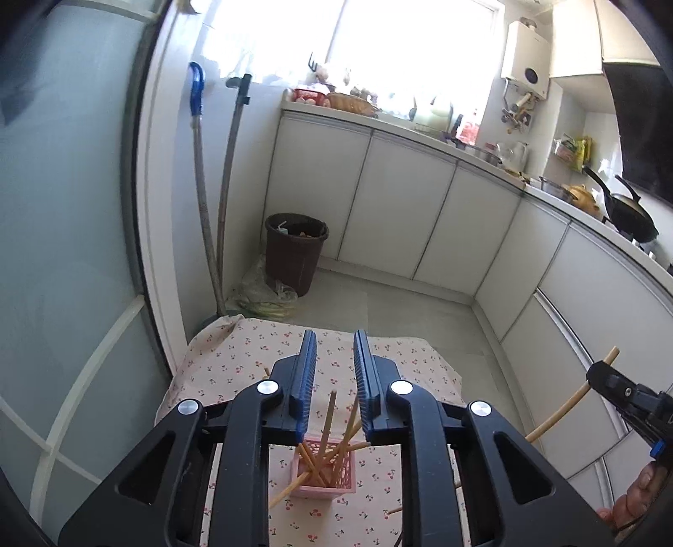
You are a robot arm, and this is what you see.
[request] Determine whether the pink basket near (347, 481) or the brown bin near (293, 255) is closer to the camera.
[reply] The pink basket
